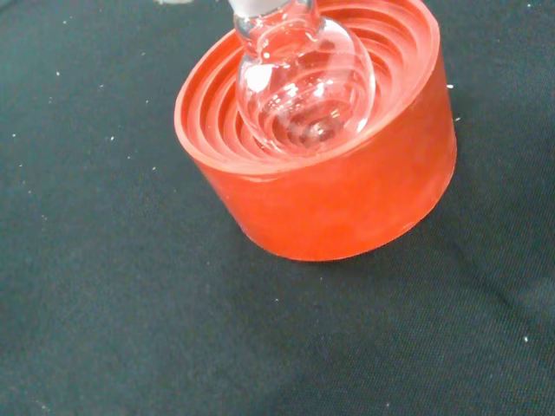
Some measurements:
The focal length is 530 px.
- Locate a bulb with one point.
- (x=304, y=87)
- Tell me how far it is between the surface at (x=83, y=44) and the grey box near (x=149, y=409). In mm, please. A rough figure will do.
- No grey box in view, so I can't say.
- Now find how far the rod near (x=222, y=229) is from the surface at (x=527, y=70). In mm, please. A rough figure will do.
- I can't see the rod here.
- Find the stand. Give the pixel, then the depth in mm.
- (x=347, y=191), 159 millimetres
- Find the depth of the surface at (x=30, y=404). In mm, please. A rough figure will do.
- The surface at (x=30, y=404) sits about 198 millimetres away.
